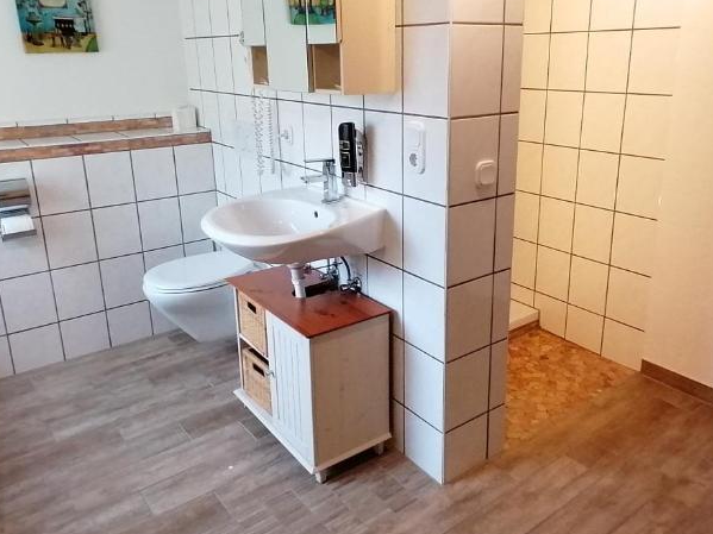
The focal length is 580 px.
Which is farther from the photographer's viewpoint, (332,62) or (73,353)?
(73,353)

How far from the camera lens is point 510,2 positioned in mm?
1679

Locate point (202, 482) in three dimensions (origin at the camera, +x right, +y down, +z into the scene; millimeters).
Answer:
(-537, 754, 2157)

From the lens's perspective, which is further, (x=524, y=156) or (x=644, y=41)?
(x=524, y=156)

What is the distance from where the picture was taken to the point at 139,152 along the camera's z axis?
2993 millimetres

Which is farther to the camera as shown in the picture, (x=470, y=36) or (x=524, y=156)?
(x=524, y=156)

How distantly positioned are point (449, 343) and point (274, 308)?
619 mm

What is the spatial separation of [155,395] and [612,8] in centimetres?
262

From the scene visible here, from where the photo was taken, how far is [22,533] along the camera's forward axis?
1.98 m

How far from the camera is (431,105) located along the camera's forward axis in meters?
1.70

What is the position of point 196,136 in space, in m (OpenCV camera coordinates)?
(-0.85, -0.71, 3.14)

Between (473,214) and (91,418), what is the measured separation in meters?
1.83

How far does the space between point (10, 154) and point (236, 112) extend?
100 cm

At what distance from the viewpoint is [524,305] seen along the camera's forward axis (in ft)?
10.5

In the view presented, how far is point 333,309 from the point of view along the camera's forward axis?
2063 mm

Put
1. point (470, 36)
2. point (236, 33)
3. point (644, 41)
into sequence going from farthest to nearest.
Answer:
1. point (236, 33)
2. point (644, 41)
3. point (470, 36)

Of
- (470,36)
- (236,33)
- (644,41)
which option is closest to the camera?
(470,36)

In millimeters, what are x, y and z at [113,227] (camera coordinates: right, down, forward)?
(-1215, -207, 3006)

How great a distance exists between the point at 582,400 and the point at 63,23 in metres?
3.04

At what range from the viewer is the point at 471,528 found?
6.19ft

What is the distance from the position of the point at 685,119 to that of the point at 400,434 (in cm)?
167

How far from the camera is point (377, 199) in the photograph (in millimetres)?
2022

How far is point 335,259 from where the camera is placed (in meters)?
2.28
